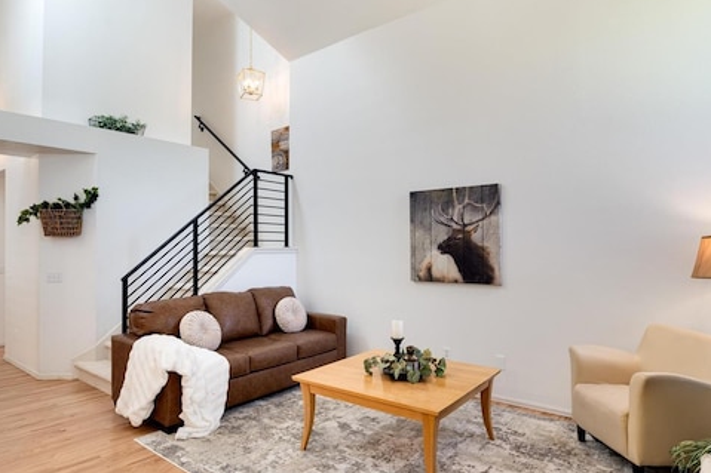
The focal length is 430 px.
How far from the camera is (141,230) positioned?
5.11 m

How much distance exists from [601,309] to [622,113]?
155 cm

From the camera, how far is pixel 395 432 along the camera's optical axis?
3210mm

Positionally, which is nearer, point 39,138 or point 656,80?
point 656,80

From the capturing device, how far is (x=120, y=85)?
553 cm

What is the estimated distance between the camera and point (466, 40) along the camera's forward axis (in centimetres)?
432

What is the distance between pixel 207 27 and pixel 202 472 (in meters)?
7.78

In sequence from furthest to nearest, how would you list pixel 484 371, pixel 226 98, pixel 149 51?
pixel 226 98, pixel 149 51, pixel 484 371

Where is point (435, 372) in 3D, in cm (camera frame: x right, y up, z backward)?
(55, -96, -301)

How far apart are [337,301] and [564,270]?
2.48 m

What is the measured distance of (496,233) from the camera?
13.3ft

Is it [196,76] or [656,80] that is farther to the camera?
[196,76]

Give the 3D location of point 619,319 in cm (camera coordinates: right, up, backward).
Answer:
(207, -66, -352)

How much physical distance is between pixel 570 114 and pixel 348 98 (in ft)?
7.85

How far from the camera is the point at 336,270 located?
17.1ft

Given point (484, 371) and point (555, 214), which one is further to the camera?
point (555, 214)

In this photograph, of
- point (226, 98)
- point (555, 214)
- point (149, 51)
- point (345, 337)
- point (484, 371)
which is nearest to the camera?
point (484, 371)

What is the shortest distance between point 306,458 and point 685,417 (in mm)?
2236

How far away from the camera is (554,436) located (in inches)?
127

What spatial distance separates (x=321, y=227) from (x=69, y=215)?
2.82m

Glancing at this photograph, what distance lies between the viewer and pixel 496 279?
4.04 metres

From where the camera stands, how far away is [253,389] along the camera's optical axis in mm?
3662

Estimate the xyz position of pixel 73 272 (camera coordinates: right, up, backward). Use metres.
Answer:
(-3.22, -0.41, -4.65)
